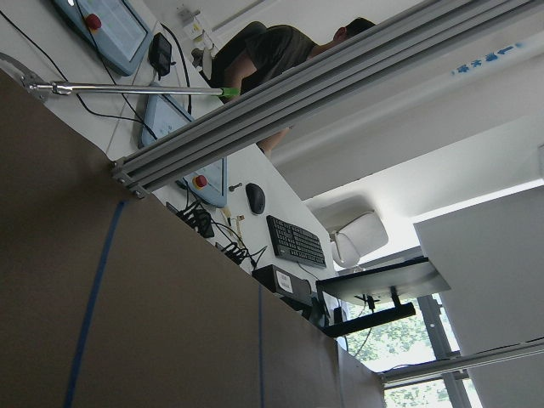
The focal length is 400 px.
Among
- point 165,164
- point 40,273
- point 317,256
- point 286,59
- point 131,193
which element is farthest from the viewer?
point 286,59

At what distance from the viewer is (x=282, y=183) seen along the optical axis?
1.592 meters

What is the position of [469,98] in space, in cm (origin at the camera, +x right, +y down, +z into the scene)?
(113.8, -62.4, 227.8)

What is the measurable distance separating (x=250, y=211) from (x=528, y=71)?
1905 mm

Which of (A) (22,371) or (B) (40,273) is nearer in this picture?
(A) (22,371)

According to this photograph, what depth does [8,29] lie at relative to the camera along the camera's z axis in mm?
663

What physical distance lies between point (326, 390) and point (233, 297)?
41.7 cm

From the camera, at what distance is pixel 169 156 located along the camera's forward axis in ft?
1.903

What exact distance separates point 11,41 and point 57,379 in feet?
1.832

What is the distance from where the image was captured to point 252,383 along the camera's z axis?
2.441 feet

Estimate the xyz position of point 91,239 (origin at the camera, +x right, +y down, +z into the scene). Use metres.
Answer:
(-0.247, 0.045, 0.538)

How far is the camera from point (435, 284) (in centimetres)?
124.0

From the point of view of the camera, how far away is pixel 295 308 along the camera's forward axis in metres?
1.207

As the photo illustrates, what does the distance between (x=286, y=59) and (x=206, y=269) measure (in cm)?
121.9

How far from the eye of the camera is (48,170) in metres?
0.514

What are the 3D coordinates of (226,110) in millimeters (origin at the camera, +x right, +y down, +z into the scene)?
(-62, -130, 536)

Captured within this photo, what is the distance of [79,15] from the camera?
30.91 inches

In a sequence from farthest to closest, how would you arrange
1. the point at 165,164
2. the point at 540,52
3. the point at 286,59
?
the point at 540,52 → the point at 286,59 → the point at 165,164

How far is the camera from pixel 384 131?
247.1 cm

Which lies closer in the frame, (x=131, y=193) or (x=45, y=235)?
(x=45, y=235)

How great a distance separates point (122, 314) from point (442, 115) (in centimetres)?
225.2

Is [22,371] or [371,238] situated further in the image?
[371,238]

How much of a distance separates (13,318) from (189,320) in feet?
0.936
